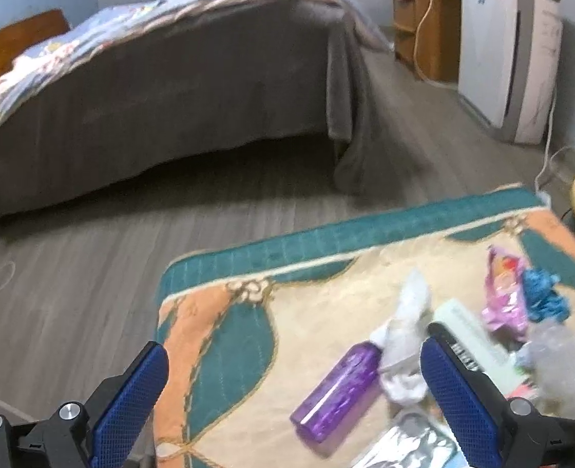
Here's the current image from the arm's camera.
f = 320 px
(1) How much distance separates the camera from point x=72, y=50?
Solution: 64.9 centimeters
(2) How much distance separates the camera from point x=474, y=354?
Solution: 21.4 centimeters
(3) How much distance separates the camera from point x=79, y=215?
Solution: 91.7 centimeters
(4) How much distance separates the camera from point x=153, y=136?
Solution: 75.4 centimeters
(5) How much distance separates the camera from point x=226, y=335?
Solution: 28.5 centimeters
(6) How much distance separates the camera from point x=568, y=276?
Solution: 25.1 centimeters
